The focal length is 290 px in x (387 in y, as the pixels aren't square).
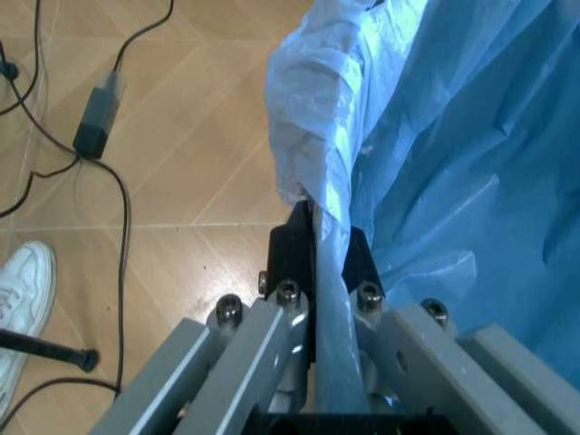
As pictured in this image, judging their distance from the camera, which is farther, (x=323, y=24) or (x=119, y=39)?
(x=119, y=39)

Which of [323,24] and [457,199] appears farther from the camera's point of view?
[457,199]

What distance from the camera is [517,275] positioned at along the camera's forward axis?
0.681 ft

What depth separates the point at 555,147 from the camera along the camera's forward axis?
0.599 ft

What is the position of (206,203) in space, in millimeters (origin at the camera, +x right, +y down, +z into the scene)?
(-192, -24, 685)

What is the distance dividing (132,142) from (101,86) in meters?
0.150

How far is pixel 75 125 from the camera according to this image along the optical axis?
0.710 m

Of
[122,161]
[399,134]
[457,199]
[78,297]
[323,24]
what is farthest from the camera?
[122,161]

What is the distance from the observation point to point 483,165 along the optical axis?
0.669ft

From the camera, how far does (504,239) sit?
21.1cm

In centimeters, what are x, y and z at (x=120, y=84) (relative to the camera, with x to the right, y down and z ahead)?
(-42.9, -25.3, 74.3)

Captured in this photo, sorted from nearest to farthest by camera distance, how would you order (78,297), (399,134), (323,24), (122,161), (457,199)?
(323,24), (399,134), (457,199), (78,297), (122,161)

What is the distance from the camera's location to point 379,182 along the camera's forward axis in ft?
0.673

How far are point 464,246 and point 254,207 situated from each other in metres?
0.515

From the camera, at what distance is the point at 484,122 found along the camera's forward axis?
193mm

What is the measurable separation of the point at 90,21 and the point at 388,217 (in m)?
0.921

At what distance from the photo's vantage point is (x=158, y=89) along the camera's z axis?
74.9cm

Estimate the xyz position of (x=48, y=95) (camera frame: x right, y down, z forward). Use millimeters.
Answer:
(-599, -227, 726)

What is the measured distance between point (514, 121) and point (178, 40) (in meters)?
0.811

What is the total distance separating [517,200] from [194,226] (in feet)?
1.968

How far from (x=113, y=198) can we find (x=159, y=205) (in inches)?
4.21

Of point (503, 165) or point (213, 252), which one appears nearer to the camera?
point (503, 165)

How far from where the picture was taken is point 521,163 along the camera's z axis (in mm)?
196
